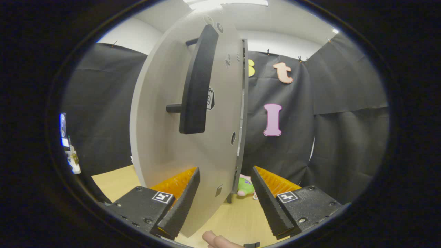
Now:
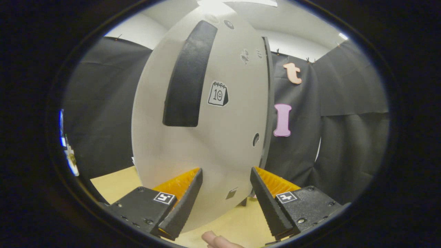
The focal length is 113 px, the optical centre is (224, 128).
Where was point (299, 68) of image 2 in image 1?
[290, 67]
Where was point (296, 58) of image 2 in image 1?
[287, 57]
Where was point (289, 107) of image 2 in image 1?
[279, 107]
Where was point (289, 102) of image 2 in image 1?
[279, 102]
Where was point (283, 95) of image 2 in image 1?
[272, 95]
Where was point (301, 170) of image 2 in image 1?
[296, 170]
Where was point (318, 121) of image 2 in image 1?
[311, 120]
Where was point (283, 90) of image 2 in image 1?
[272, 90]
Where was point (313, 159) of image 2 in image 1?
[307, 159]
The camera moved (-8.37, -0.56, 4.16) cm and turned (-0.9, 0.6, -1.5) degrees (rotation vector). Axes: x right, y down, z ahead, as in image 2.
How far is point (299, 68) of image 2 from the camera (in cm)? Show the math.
In image 1: (290, 67)
Lens distortion: too large to triangulate
Depth ≈ 81.2 cm
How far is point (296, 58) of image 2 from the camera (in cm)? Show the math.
In image 1: (287, 57)
Lens distortion: too large to triangulate
Depth ≈ 81.3 cm
